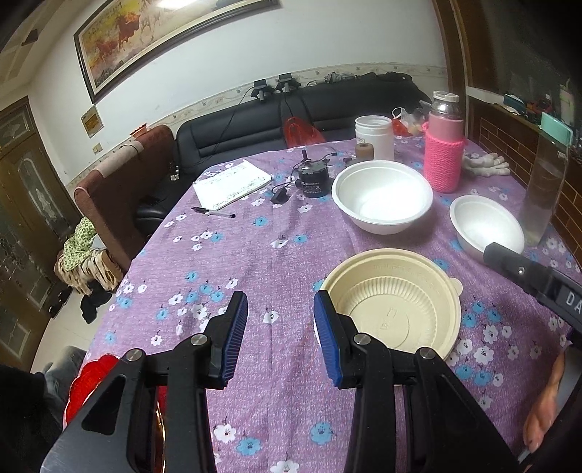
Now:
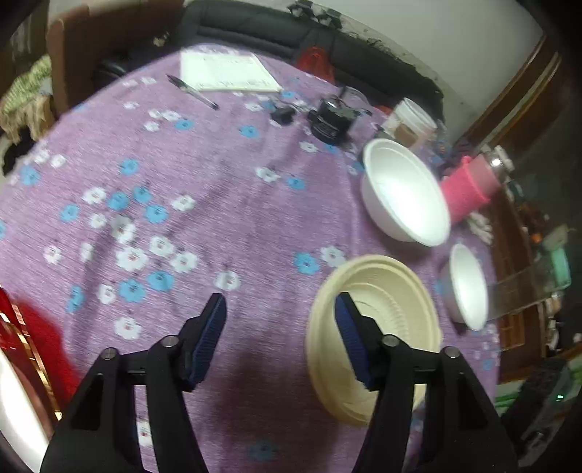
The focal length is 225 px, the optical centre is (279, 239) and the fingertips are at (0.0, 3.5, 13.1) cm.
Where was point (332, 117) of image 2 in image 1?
[308, 177]
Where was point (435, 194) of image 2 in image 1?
[410, 175]
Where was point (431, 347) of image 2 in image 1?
[450, 296]
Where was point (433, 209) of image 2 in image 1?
[416, 186]
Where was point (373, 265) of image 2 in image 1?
[360, 262]
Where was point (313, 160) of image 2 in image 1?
[310, 216]
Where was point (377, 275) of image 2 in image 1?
[374, 267]
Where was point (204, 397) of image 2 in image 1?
[266, 393]
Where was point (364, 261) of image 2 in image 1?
[348, 263]
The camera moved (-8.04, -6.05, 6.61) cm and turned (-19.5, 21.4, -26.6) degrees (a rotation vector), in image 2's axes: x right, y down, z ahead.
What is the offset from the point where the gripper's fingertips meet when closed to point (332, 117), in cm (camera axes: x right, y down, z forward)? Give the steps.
Match in image 1: (308, 177)
Lens distortion: too large to triangulate
Depth by eye: about 27.1 cm
Right of the camera: about 7.3 cm
Down from the camera: about -16.8 cm
From the fingertips = (right, down, depth) - fingertips = (7.3, -16.8, 27.1) - (0.0, 3.5, 13.1) = (7.3, -20.3, 14.0) cm
Would closing now pinch that exact spot? no
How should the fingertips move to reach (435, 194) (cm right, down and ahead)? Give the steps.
Match in image 1: (410, 175)
Lens distortion: too large to triangulate
Depth by eye: about 25.4 cm
Right of the camera: about 21.7 cm
Down from the camera: about -6.2 cm
From the fingertips = (right, down, depth) - fingertips = (21.7, -6.2, 25.4) - (0.0, 3.5, 13.1) = (21.7, -9.7, 12.3) cm
Would closing now pinch that exact spot? no
